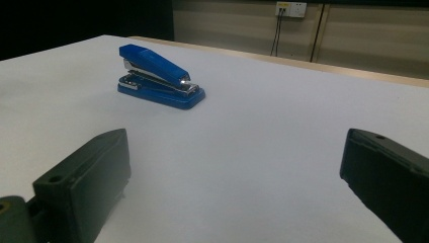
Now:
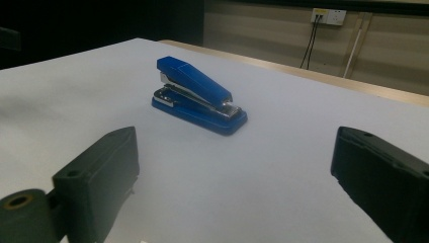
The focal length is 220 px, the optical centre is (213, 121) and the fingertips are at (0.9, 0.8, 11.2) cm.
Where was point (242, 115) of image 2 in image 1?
[200, 92]
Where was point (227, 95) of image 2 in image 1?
[184, 74]
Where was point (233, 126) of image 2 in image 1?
[191, 100]
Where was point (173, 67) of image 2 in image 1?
[134, 53]
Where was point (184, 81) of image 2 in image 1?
[145, 64]
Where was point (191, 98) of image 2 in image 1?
[154, 80]
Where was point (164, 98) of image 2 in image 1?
[128, 83]
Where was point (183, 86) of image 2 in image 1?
[145, 70]
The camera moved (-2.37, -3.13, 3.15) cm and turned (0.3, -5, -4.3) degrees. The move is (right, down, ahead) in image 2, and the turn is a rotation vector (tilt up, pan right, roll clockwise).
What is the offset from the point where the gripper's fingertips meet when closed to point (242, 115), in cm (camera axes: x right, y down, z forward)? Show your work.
In image 1: (200, 92)
Lens distortion: small
Without the rotation = (200, 92) rotated by (-0.3, 5, 4.3) degrees = (221, 93)
Shift in y = 93 − 115 = -22 px
Pixels from centre = 93 − 121 = -28 px
Depth = (focal length × move down − pixels from centre × move ahead) ÷ shift = (220 × (-3.13) − (-28) × 3.15) ÷ (-22) = (-688.6 − (-88.2)) ÷ (-22) = -600.4 ÷ (-22) = 27.3 cm
Right of the camera = (x − centre x) × depth ÷ focal length = (242 − 213) × 27.3 ÷ 220 = 3.6 cm
Down from the camera = (y − centre y) × depth ÷ focal length = (115 − 121) × 27.3 ÷ 220 = -0.7 cm
From the fingertips = (right, down, depth) − fingertips = (3.6, -0.7, 27.3) − (0.9, 0.8, 11.2) = (2.7, -1.5, 16.1) cm
Between the fingers? no
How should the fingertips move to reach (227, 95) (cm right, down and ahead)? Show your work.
In image 1: (184, 74)
Lens distortion: small
Without the rotation = (184, 74) rotated by (-0.3, 5, 4.3) degrees = (207, 74)
Shift in y = 74 − 95 = -21 px
Pixels from centre = 74 − 121 = -47 px
Depth = (focal length × move down − pixels from centre × move ahead) ÷ shift = (220 × (-3.13) − (-47) × 3.15) ÷ (-21) = (-688.6 − (-148.05)) ÷ (-21) = -540.55 ÷ (-21) = 25.7 cm
Right of the camera = (x − centre x) × depth ÷ focal length = (227 − 213) × 25.7 ÷ 220 = 1.6 cm
Down from the camera = (y − centre y) × depth ÷ focal length = (95 − 121) × 25.7 ÷ 220 = -3.0 cm
From the fingertips = (right, down, depth) − fingertips = (1.6, -3.0, 25.7) − (0.9, 0.8, 11.2) = (0.7, -3.8, 14.5) cm
Between the fingers? no
